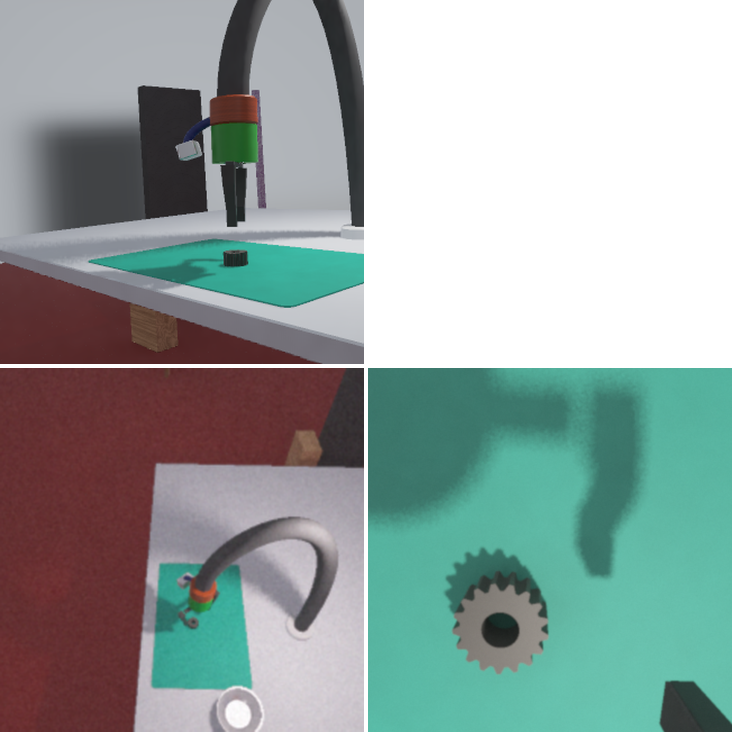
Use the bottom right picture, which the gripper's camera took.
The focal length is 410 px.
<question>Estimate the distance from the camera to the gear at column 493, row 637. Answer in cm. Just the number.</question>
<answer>16.0</answer>
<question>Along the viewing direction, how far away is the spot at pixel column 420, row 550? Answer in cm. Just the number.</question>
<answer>16.4</answer>
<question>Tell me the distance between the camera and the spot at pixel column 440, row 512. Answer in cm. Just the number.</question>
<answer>16.1</answer>
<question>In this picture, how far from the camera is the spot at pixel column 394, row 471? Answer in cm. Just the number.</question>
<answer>15.8</answer>
